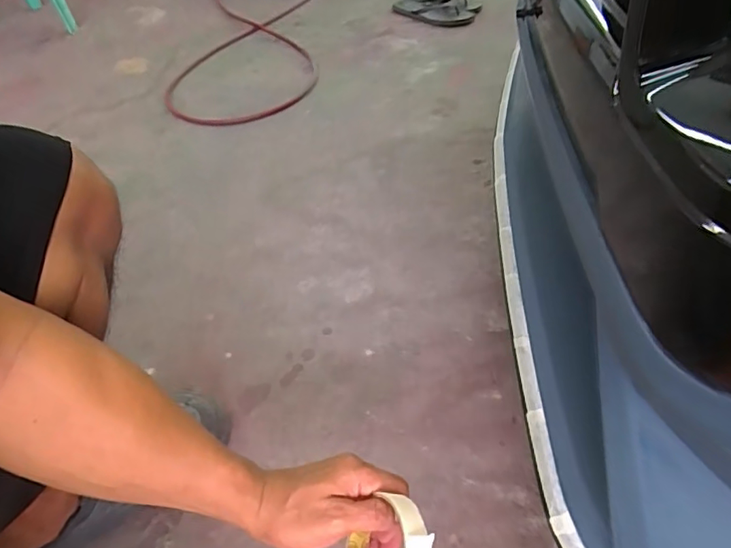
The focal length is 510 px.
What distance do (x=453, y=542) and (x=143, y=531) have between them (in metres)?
0.336

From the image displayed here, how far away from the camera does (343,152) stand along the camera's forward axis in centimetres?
105.8

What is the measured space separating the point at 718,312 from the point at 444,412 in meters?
0.370

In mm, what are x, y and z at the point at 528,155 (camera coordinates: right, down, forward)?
(224, -164, 709)

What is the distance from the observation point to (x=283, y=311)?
759 millimetres

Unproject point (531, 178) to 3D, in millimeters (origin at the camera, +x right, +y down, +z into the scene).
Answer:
(225, -131, 699)

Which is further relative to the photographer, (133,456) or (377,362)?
(377,362)

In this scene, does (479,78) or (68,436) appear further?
(479,78)

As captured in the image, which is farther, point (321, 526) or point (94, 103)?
point (94, 103)

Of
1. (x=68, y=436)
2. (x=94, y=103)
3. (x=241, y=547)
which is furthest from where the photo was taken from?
(x=94, y=103)

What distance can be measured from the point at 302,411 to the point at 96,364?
347 millimetres

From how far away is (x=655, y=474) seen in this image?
0.283m

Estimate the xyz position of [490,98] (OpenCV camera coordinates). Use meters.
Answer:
(0.273, -0.384, 1.119)

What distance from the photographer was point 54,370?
1.055 ft

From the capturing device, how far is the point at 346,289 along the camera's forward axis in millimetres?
792

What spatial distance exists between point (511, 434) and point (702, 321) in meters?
0.319

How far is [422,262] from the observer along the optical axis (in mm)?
825

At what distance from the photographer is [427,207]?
0.913 meters

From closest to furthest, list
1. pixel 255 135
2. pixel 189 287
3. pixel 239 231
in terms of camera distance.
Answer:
pixel 189 287 → pixel 239 231 → pixel 255 135

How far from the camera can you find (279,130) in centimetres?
113.1

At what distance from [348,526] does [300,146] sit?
850mm

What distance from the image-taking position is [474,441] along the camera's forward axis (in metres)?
0.620
